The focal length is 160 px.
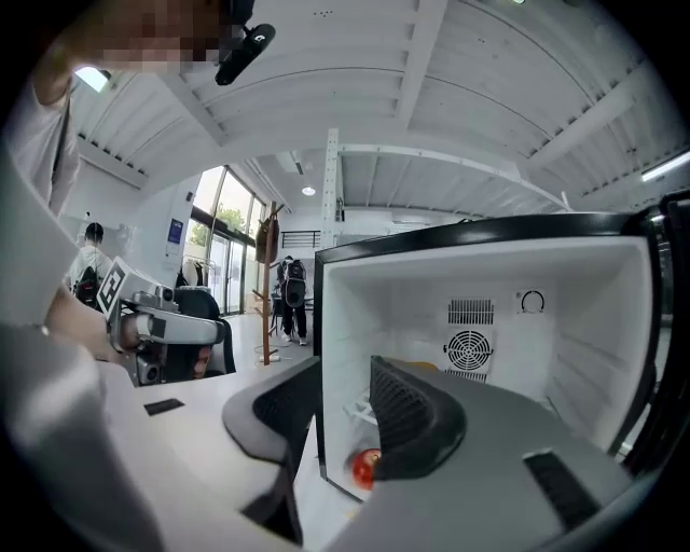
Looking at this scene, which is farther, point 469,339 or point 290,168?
point 290,168

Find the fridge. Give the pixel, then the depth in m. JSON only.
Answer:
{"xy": [486, 281], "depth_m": 0.248}

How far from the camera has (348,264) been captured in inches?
7.97

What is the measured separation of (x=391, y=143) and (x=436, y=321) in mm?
1729

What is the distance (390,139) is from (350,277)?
174.1cm

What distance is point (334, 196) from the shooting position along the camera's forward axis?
62.8cm

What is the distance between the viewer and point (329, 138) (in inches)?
25.69

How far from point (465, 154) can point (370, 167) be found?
4.535ft

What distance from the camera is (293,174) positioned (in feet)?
15.125

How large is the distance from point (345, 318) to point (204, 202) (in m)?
4.924

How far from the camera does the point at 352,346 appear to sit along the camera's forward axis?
25.7 cm

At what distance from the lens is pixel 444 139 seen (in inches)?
46.68

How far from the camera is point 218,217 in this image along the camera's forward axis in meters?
3.648

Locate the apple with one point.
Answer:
[364,466]

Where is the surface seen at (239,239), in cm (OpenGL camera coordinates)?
(-337.7, 116.1, -462.8)

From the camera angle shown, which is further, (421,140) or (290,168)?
(290,168)

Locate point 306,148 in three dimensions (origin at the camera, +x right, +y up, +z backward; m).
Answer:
(-0.386, 1.275, -1.359)

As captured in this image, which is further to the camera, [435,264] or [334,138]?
[334,138]

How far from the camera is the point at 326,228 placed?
1.994ft
